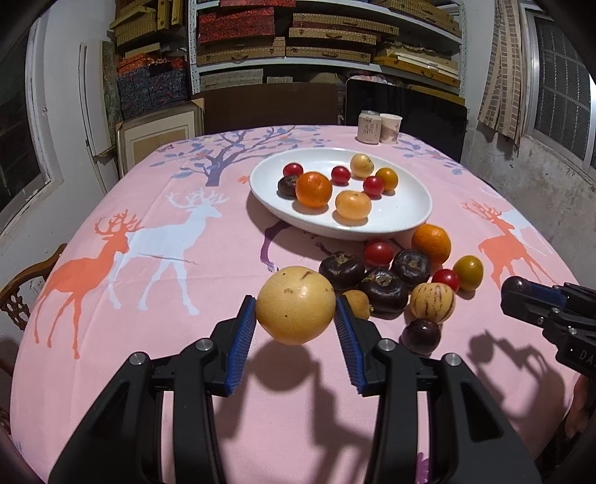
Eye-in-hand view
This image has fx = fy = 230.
nearest pick (the spot at pixel <356, 325>, the spot at pixel <184, 140>): The spot at pixel <356, 325>.
the spot at pixel <450, 168> depth value: 46 cm.
estimated depth of the spot at pixel <473, 209>: 32 cm.
the spot at pixel <152, 90> camera depth: 105 cm.
Euclidean distance the spot at pixel <152, 90> to the spot at pixel <356, 325>: 174 cm.
the spot at pixel <288, 162> farther than the spot at pixel <275, 226> by: 10 cm.
measured distance the spot at pixel <473, 209> to the spot at pixel <450, 168>: 20 cm.
